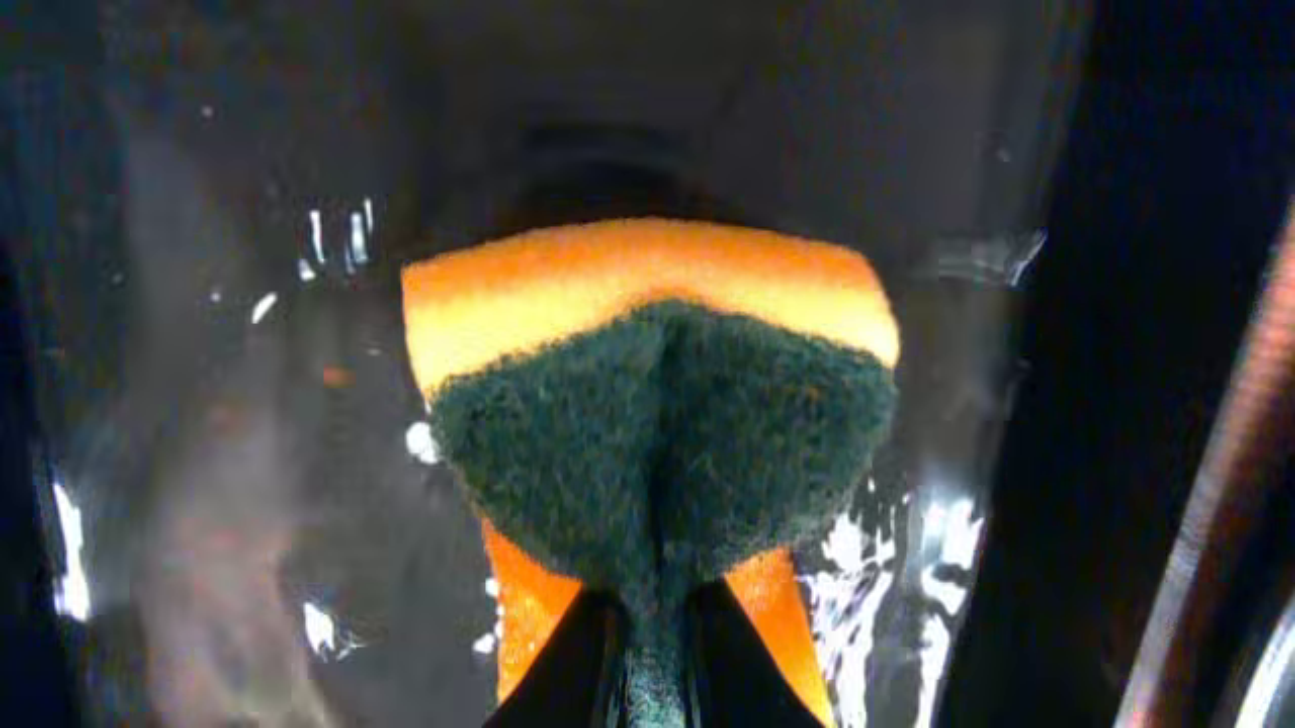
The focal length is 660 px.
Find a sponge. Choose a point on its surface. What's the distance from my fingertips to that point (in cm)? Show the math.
Where the fingertips would meet: pixel (646, 597), depth ~ 9.5 cm
Sponge: pixel (654, 356), depth ~ 8.7 cm
Forward = object depth - fingertip depth = 8.7 - 9.5 = -0.8 cm
Right of the fingertips ~ 0.1 cm
Down from the fingertips ~ -3.5 cm
Total distance = sqrt(forward**2 + right**2 + down**2) = sqrt((-0.8)**2 + 0.1**2 + (-3.5)**2) = 3.6 cm
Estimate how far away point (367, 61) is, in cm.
10.4
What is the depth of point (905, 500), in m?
0.137
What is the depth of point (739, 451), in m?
0.090
